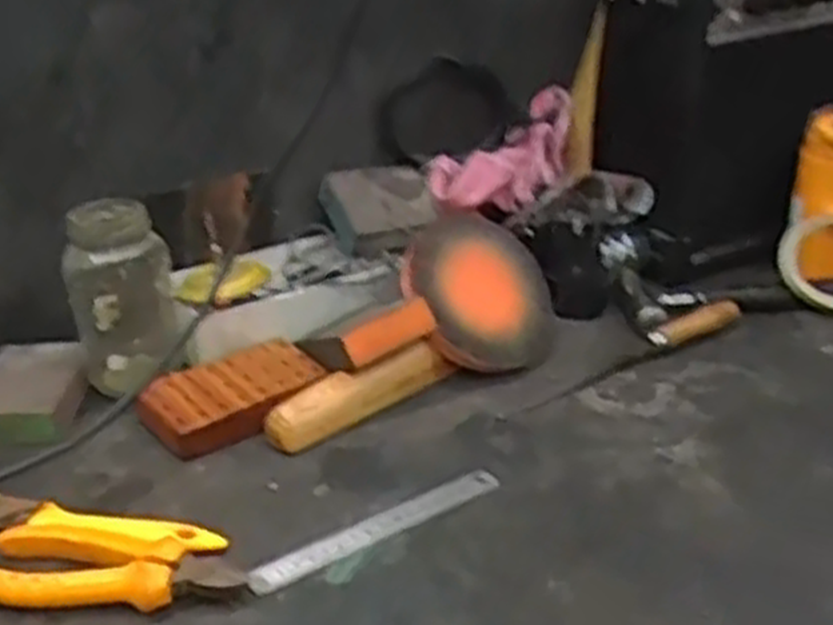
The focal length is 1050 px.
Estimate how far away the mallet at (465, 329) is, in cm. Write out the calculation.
Endpoints: (263, 423), (555, 316)
Physical size: about 22.1 cm
Size in the image = sqrt((555 - 263)^2 + (423 - 316)^2) = 311 px
Distance from the camera = focal length * physical size / size in the image = 1050 * 22.1 / 311 = 74.6 cm
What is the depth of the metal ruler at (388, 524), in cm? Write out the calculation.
Endpoints: (248, 588), (494, 476)
Physical size: about 15.9 cm
Size in the image = sqrt((494 - 248)^2 + (588 - 476)^2) = 270 px
Distance from the camera = focal length * physical size / size in the image = 1050 * 15.9 / 270 = 61.8 cm
